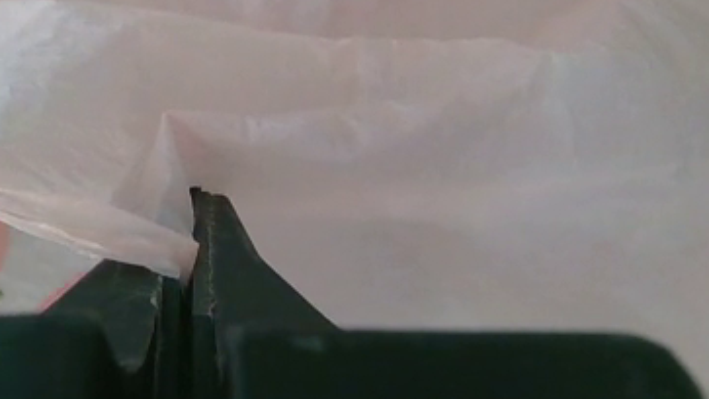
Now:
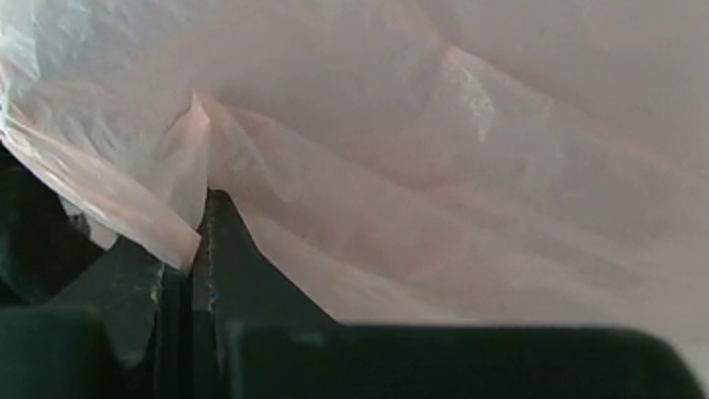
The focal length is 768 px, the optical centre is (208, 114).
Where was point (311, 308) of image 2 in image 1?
on the gripper
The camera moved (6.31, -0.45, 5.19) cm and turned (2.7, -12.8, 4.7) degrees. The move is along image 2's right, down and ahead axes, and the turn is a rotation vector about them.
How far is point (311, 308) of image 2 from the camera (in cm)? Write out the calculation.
In image 1: it moves with the camera, so can't triangulate
Depth by eye: about 8.5 cm
